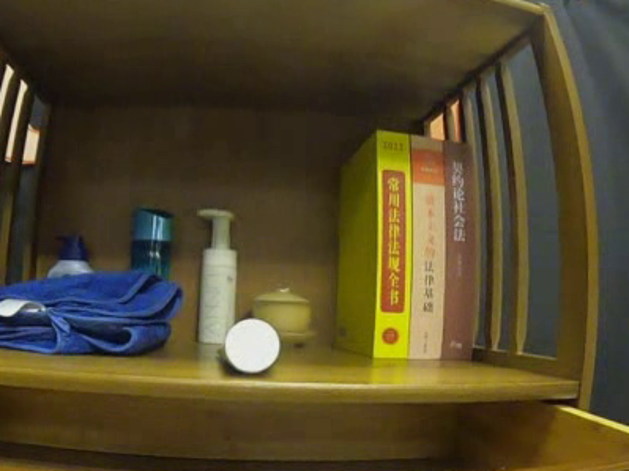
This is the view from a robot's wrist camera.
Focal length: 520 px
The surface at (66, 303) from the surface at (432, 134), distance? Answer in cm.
Around 57.1 cm.
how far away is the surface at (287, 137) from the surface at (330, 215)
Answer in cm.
Around 14.7 cm.
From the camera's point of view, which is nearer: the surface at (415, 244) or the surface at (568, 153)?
The surface at (568, 153).
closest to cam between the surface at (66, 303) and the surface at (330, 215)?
The surface at (66, 303).
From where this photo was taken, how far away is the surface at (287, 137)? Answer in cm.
Around 76.6 cm.
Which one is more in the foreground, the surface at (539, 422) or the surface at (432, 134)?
The surface at (539, 422).
